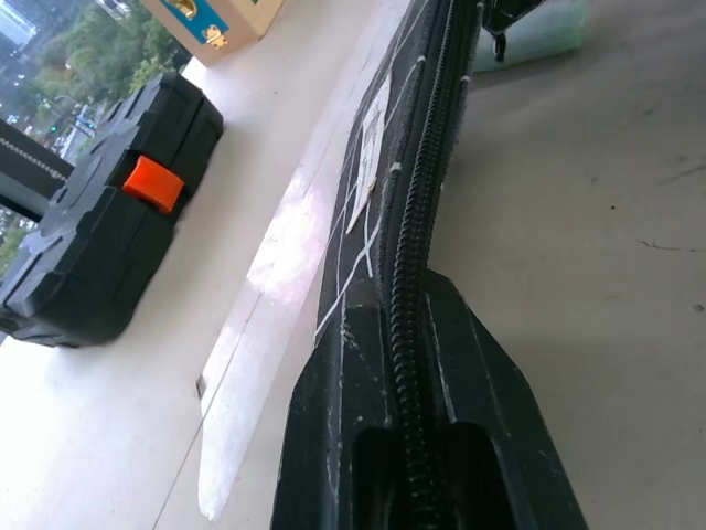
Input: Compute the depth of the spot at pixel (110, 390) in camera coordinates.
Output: Close to 262 millimeters.
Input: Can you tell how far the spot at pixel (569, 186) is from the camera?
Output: The spot at pixel (569, 186) sits about 151 millimeters away.
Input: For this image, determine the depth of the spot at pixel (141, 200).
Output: Roughly 297 millimeters.
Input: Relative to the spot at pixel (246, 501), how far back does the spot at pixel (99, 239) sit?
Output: The spot at pixel (99, 239) is 106 millimeters farther back.
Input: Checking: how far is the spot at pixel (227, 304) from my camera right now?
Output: About 235 millimeters.
